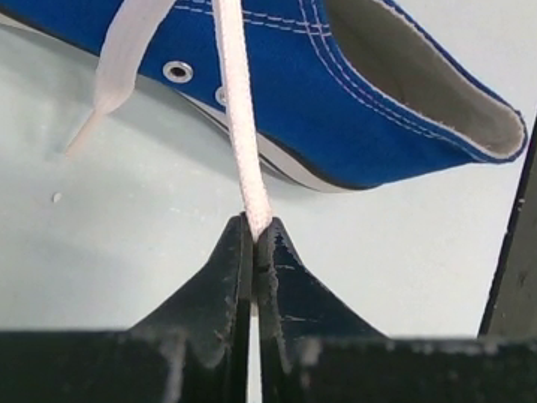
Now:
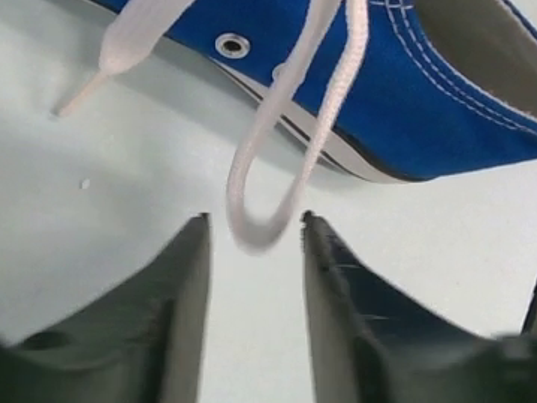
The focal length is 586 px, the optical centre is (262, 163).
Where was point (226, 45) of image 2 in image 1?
[173, 71]
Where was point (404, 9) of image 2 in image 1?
[324, 36]
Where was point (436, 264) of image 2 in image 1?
[390, 268]
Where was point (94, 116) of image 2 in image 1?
[64, 136]
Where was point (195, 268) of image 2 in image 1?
on the gripper
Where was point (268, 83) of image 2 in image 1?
[213, 104]
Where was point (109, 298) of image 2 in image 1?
on the gripper
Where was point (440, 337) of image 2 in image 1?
on the gripper
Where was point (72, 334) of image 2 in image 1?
on the gripper
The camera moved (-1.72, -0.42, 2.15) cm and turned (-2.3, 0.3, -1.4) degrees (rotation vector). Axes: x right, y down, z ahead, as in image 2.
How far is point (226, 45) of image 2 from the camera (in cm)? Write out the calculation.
Match in image 1: (173, 71)
Lens distortion: small
With the camera's turn undone = (173, 71) rotated by (2.3, -0.3, 1.4) degrees = (172, 44)
Disparity in x = 172 - 226 = -54 px
Pixels from centre = 172 - 262 = -90 px
Depth = (focal length · move right - pixels from centre · move ahead) / disparity = (586 · (-1.72) - (-90) · 2.15) / (-54) = (-1007.92 - (-193.5)) / (-54) = -814.42 / (-54) = 15.1 cm
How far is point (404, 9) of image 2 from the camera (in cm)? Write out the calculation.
Match in image 1: (324, 36)
Lens distortion: small
With the camera's turn undone = (324, 36) rotated by (2.3, -0.3, 1.4) degrees = (325, 13)
Disparity in x = 325 - 404 = -79 px
Pixels from centre = 325 - 262 = 63 px
Depth = (focal length · move right - pixels from centre · move ahead) / disparity = (586 · (-1.72) - 63 · 2.15) / (-79) = (-1007.92 - 135.45) / (-79) = -1143.37 / (-79) = 14.5 cm
